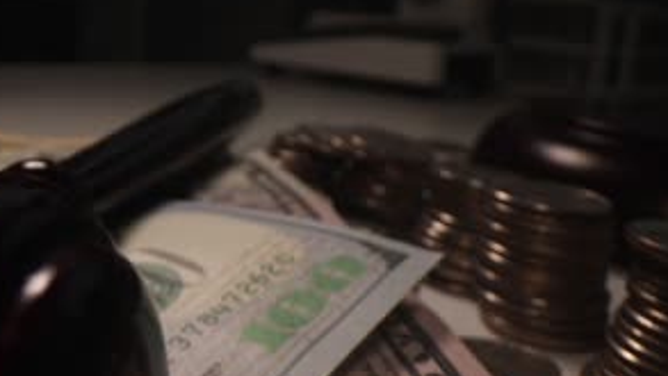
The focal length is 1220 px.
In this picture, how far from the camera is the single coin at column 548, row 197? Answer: 23.2 cm.
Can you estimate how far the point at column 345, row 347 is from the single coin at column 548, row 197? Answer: 5.2 cm.
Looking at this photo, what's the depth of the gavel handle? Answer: 26.9 cm.
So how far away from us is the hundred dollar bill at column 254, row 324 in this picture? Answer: 22.2 cm.
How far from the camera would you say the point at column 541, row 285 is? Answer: 23.3 cm.
